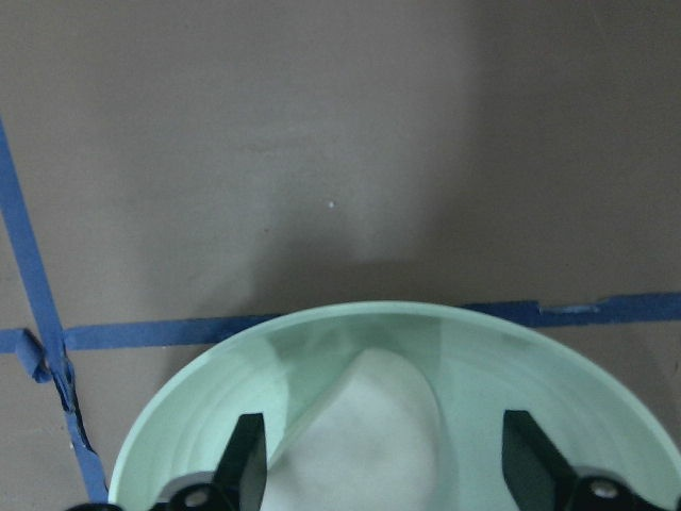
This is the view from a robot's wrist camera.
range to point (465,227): 16 cm.
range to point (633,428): 15 cm.
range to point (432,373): 17 cm.
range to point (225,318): 18 cm.
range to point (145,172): 16 cm.
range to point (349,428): 14 cm.
